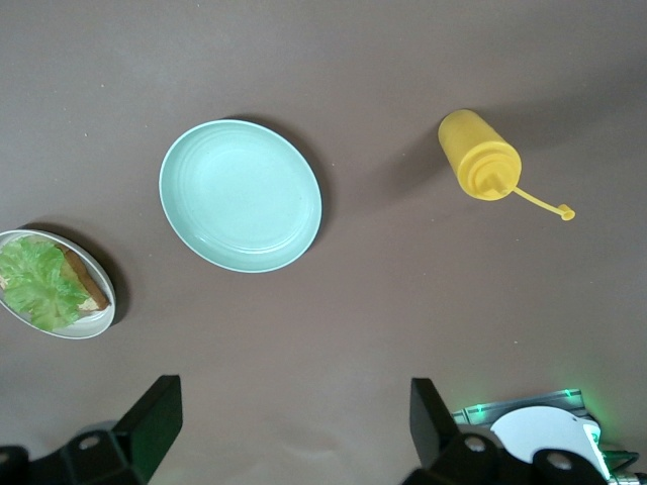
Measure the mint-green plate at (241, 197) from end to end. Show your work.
Actual size ≈ 20.1 cm
Endpoints: (180, 136), (299, 255)
Size in the image = √((299 − 180)² + (255 − 136)²) = 168 px
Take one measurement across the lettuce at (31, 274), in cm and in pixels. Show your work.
Actual size ≈ 14.8 cm
Endpoints: (12, 242), (64, 326)
Size in the image = √((64 − 12)² + (326 − 242)²) = 99 px
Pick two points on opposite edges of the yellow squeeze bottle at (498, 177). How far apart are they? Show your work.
Actual size ≈ 4.3 cm
Endpoints: (478, 198), (519, 158)
Size in the image = √((519 − 478)² + (198 − 158)²) = 57 px
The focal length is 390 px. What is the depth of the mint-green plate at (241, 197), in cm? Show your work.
Distance = focal length × actual size ÷ size in the image = 390 × 20.1 ÷ 168 = 46.7 cm
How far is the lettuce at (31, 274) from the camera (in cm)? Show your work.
Distance = focal length × actual size ÷ size in the image = 390 × 14.8 ÷ 99 = 58.3 cm
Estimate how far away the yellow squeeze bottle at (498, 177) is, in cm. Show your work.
Distance = focal length × actual size ÷ size in the image = 390 × 4.3 ÷ 57 = 29.4 cm
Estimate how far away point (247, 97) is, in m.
0.430
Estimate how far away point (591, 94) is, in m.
0.403
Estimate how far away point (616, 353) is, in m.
0.542
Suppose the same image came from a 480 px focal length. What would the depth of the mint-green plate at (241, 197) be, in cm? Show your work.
Distance = focal length × actual size ÷ size in the image = 480 × 20.1 ÷ 168 = 57.4 cm
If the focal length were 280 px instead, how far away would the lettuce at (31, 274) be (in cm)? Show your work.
Distance = focal length × actual size ÷ size in the image = 280 × 14.8 ÷ 99 = 41.9 cm
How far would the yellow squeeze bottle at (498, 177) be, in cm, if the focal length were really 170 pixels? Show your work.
Distance = focal length × actual size ÷ size in the image = 170 × 4.3 ÷ 57 = 12.8 cm
